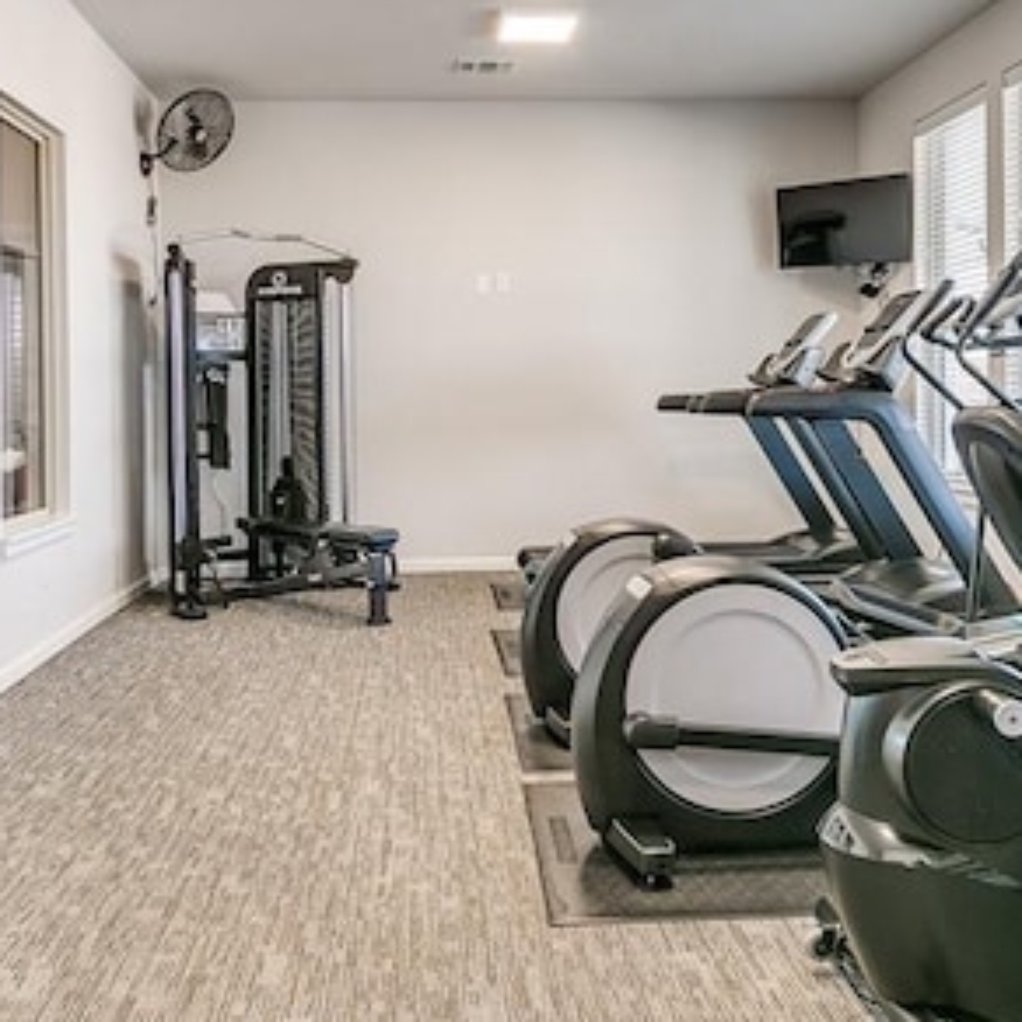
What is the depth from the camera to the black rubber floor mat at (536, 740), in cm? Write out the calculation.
Edges: (516, 692), (535, 775)
Actual size across the line of sight ≈ 26.4 cm
Size in the image = √((535 − 516)² + (775 − 692)²) = 85 px
Focal length ≈ 1360 px
Distance = focal length × actual size ÷ size in the image = 1360 × 26.4 ÷ 85 = 422.4 cm
